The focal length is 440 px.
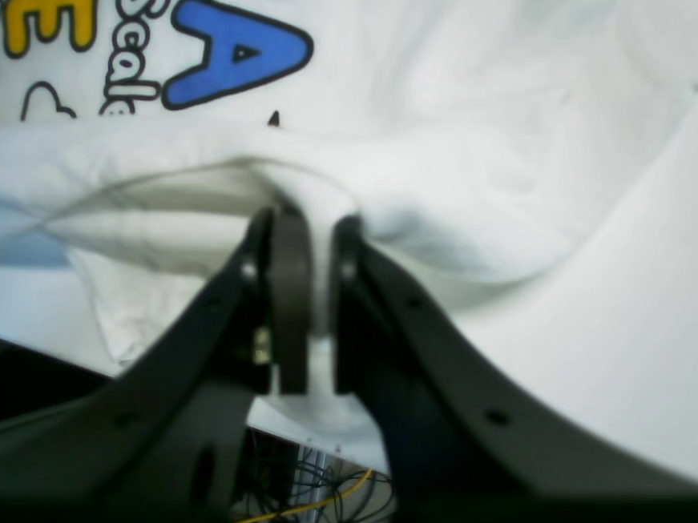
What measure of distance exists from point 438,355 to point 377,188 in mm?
61

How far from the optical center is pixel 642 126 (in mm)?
148

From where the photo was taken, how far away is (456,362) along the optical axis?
69 millimetres

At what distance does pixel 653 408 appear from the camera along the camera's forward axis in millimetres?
159

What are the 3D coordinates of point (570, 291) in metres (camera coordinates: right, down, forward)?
(0.080, 0.011, 0.165)

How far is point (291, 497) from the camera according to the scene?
779 millimetres

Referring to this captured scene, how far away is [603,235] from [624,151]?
0.03 m

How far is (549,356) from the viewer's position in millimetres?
167

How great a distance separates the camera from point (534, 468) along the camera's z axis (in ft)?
0.17

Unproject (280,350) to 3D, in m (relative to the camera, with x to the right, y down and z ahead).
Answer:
(-0.015, 0.020, 0.096)

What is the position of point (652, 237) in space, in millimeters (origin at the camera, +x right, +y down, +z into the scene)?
(105, -8, 160)

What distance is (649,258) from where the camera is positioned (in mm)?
160

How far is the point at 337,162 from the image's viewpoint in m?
0.12

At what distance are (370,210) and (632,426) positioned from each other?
12.3cm

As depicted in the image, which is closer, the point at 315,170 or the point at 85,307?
the point at 315,170

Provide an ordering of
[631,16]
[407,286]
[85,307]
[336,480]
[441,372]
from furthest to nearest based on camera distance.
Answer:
[336,480], [85,307], [631,16], [407,286], [441,372]

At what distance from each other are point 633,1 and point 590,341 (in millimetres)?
119

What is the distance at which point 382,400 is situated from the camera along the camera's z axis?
85mm

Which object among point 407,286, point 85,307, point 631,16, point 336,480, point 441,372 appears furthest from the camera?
point 336,480

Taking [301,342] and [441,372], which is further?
[301,342]

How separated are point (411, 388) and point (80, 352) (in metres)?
0.21

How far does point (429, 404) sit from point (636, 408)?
5.22 inches
